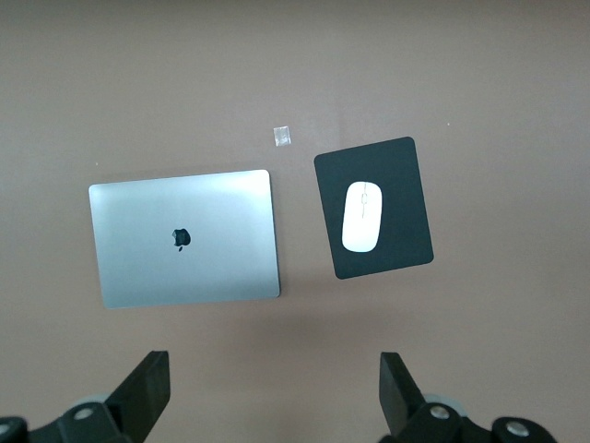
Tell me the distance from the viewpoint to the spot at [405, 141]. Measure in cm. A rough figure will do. The spot at [405, 141] sits about 57 centimetres away.
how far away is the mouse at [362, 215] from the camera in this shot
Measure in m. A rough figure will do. Its depth is about 0.58 metres.
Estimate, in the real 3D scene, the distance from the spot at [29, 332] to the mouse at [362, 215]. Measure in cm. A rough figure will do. Approximately 62 centimetres.
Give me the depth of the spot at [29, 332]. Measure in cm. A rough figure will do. 63 centimetres, roughly.
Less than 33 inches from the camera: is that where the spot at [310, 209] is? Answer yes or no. Yes.
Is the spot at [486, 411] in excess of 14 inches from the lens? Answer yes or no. Yes.
